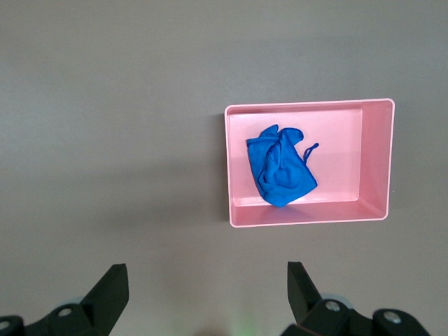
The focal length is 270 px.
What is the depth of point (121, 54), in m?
0.574
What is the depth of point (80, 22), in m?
0.562
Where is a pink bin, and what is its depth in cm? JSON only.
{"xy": [378, 161], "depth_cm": 55.1}
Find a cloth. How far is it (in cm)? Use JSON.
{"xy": [280, 168], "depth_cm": 58.9}
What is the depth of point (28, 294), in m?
0.680
